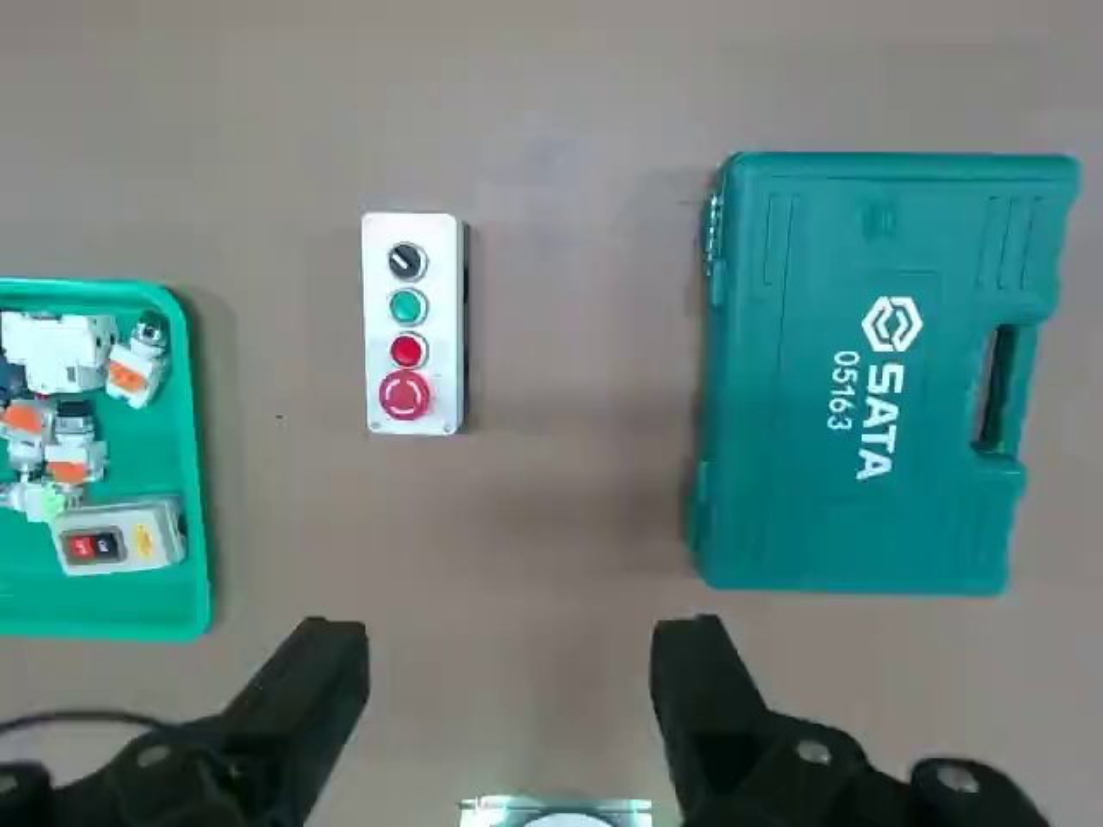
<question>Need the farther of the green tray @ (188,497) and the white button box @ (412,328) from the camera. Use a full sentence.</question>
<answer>Between the white button box @ (412,328) and the green tray @ (188,497), the one that lies farther from the camera is the green tray.</answer>
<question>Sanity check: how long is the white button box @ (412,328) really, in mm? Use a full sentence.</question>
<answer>Based on the photo, the length of the white button box @ (412,328) is estimated at 167 mm.</answer>
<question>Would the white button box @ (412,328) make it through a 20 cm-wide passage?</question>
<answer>yes</answer>
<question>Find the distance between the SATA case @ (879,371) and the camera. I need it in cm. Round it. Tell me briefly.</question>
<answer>The SATA case @ (879,371) is at a depth of 50 cm.</answer>
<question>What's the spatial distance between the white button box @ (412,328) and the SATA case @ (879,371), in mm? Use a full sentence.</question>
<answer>The Euclidean distance from the white button box @ (412,328) to the SATA case @ (879,371) measures 355 mm.</answer>
